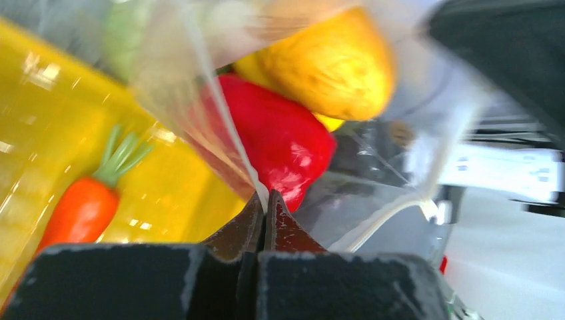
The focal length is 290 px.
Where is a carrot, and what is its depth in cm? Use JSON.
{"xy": [85, 209], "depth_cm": 22.6}
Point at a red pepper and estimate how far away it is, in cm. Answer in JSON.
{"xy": [289, 143], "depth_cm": 16.1}
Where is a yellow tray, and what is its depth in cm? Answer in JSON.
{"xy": [63, 105], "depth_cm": 24.4}
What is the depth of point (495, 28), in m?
0.097
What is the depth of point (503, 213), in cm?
131.5
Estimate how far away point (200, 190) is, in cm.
32.4
